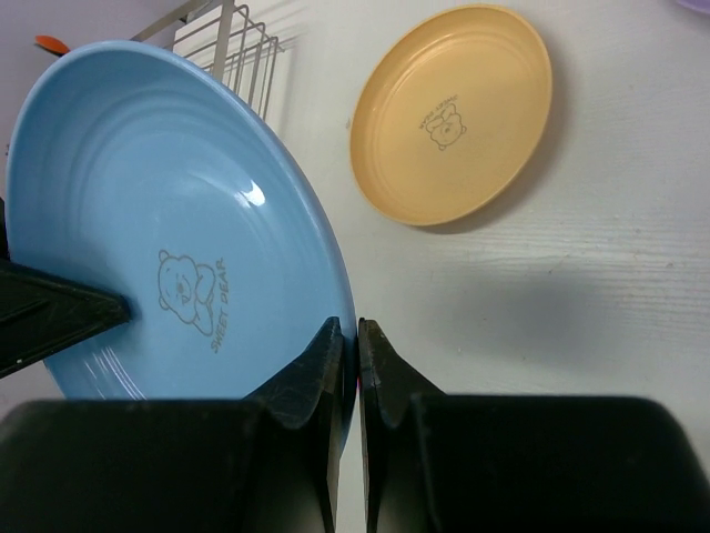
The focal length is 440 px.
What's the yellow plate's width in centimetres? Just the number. 19.4
